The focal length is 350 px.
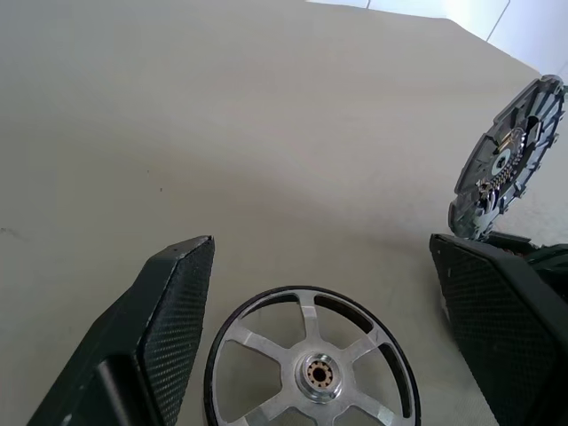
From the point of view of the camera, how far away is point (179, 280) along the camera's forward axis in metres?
0.075

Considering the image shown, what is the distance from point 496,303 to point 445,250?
26 millimetres

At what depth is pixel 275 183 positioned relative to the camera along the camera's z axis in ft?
0.789

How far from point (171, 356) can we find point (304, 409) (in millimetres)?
68

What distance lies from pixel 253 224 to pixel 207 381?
0.103 m

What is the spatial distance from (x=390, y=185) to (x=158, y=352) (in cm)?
23.6

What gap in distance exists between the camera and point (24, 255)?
165mm

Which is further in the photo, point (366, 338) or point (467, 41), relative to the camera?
point (467, 41)

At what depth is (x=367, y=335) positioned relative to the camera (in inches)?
5.72

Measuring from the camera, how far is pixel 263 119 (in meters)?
0.299

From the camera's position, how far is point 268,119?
300mm

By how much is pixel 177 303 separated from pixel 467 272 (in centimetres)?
6.9

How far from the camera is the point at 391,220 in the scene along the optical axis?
240mm

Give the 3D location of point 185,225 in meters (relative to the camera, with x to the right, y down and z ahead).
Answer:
(-0.054, 0.006, 0.197)

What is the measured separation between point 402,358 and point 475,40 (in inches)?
30.30

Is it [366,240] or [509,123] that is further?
[366,240]

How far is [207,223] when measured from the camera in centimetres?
20.2

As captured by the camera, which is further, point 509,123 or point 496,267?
point 509,123

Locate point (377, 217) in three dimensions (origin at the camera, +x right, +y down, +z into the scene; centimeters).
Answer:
(6.6, 0.2, 23.8)

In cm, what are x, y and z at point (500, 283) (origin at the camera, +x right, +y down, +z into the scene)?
(4.6, 1.4, 7.1)

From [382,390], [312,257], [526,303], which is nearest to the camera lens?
[526,303]

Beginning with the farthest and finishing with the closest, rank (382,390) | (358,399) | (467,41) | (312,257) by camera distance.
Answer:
(467,41) > (312,257) > (382,390) > (358,399)

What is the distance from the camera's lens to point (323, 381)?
0.408 ft
